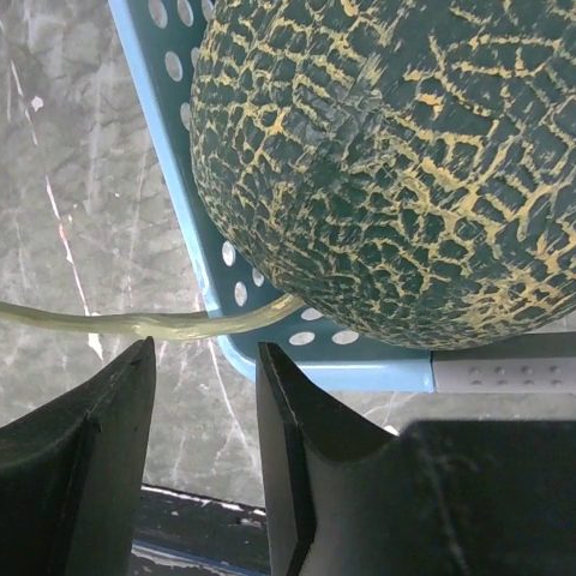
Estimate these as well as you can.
**Question:** To crop this photo so the dull-green netted round food at (455, 150) is cut out but the thin olive stem at (169, 327) stays in, which side should be trimmed: left or right?
**Answer:** Right.

**Question:** With only the camera's flash lighting them and equally reflective surfaces, which should I tell someone will look dimmer, the thin olive stem at (169, 327) or the dull-green netted round food at (455, 150)?
**Answer:** The thin olive stem.

**Question:** Assuming identical actual sizes, which would cover fewer pixels: the thin olive stem at (169, 327) or the dull-green netted round food at (455, 150)?
**Answer:** The thin olive stem.

**Question:** If the gripper and the dull-green netted round food at (455, 150) were listed in the camera's left-to-right order, would the dull-green netted round food at (455, 150) come last?
**Answer:** Yes.

